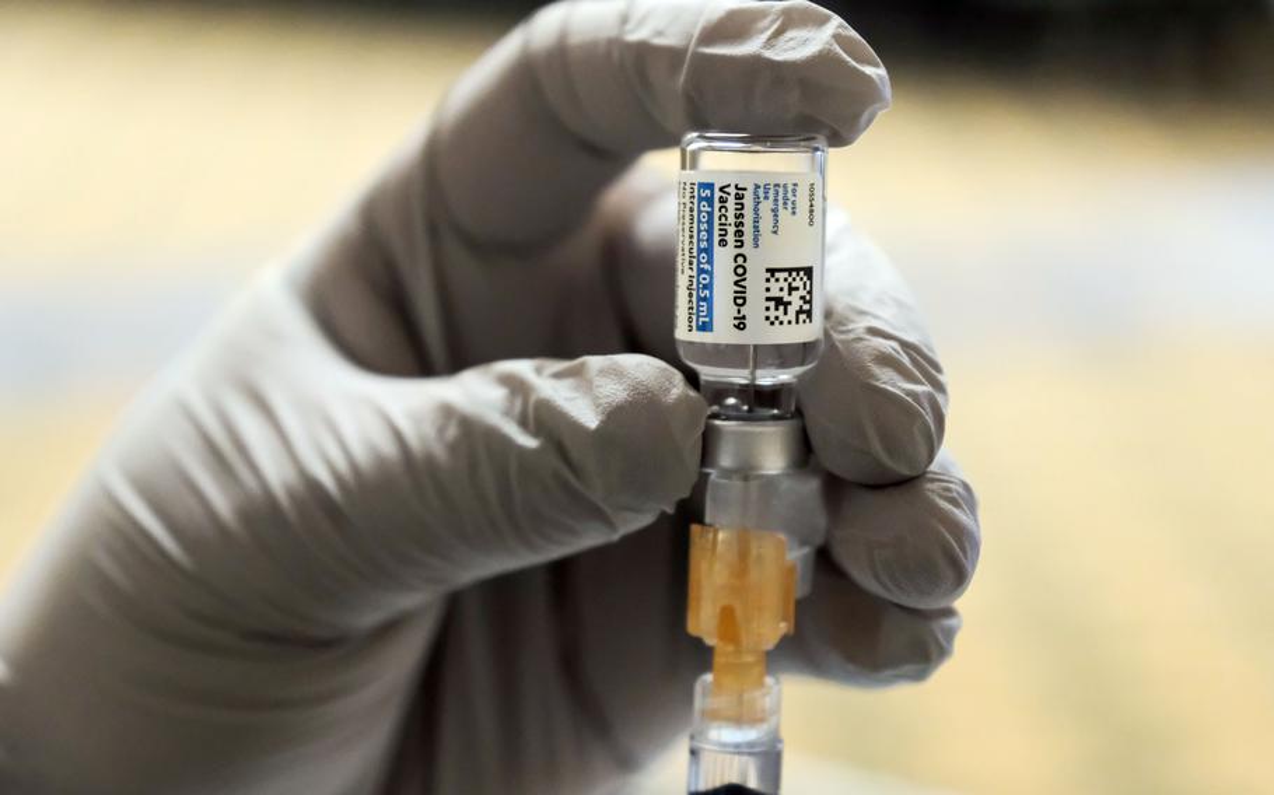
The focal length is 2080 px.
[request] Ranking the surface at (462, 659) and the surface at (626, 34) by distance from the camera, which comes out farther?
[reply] Probably the surface at (462, 659).
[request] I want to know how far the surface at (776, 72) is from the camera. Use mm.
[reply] 224mm from the camera.
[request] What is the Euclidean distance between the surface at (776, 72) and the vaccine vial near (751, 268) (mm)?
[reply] Just about 23mm.
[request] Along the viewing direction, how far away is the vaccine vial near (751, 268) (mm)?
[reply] I'd estimate 218mm.
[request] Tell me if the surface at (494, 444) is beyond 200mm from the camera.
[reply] yes
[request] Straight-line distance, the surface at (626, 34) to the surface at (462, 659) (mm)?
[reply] I get 90mm.
